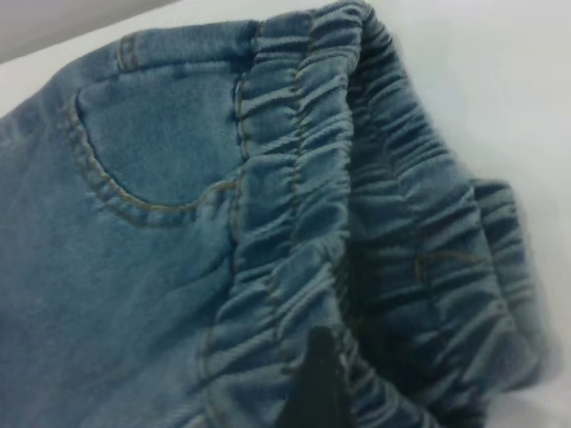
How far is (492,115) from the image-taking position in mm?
220

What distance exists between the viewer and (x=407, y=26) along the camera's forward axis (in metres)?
0.255

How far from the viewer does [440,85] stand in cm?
23.4

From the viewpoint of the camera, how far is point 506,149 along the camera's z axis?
21.2cm

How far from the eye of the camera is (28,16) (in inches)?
15.08

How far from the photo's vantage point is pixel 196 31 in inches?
9.81

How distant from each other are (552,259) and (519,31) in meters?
0.098

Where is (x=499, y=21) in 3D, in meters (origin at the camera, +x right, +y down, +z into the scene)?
(0.093, -0.084, 0.233)

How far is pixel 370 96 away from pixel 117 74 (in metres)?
0.124

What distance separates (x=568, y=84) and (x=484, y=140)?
0.120ft

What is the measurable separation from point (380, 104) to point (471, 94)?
0.122ft

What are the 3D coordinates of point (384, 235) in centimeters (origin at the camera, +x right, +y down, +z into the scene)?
(3.9, 0.7, 20.3)

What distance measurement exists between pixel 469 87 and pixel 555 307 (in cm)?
9.6

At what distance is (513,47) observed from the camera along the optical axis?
225 mm

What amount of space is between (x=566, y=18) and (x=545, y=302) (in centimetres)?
11.6

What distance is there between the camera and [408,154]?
21.6 cm

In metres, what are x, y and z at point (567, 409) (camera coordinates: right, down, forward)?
(0.093, 0.062, 0.176)

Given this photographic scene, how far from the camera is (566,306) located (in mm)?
187
